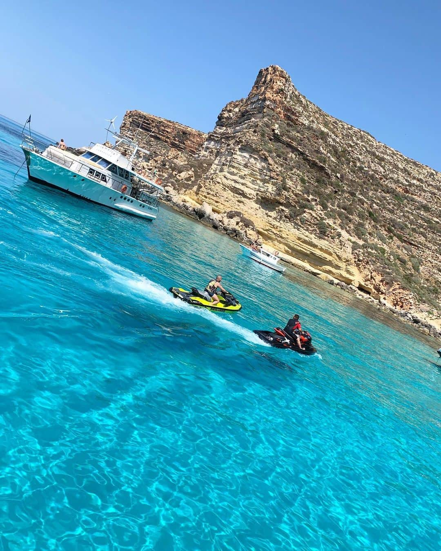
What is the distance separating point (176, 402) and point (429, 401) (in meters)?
15.2

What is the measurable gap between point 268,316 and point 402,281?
4116cm

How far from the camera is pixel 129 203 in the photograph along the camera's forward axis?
38.0m

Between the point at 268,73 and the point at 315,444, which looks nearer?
the point at 315,444

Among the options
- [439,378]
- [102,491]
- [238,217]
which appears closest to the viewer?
[102,491]

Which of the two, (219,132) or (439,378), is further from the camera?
(219,132)

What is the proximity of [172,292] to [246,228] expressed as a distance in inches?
1634

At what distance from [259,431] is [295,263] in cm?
4679

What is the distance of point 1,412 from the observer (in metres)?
6.45

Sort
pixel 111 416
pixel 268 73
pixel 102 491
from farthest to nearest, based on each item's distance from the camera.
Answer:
pixel 268 73, pixel 111 416, pixel 102 491

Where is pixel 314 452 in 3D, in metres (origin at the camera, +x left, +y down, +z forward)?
(-2.48, 4.67, 9.56)

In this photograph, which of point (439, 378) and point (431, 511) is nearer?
point (431, 511)

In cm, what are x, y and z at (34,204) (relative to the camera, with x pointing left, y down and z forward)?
(1185, -454, 2306)

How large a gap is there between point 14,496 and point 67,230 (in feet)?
56.0

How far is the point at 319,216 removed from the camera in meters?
57.4

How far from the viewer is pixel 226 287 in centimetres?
2400

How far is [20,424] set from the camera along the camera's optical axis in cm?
638

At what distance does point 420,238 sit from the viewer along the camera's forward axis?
6431 centimetres

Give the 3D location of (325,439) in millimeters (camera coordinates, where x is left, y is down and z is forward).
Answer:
(-3028, 4733, 10422)

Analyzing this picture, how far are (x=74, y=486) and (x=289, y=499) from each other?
171 inches

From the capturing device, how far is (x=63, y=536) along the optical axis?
4.98 m

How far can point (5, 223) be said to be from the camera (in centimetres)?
1673

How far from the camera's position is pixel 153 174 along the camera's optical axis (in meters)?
77.8
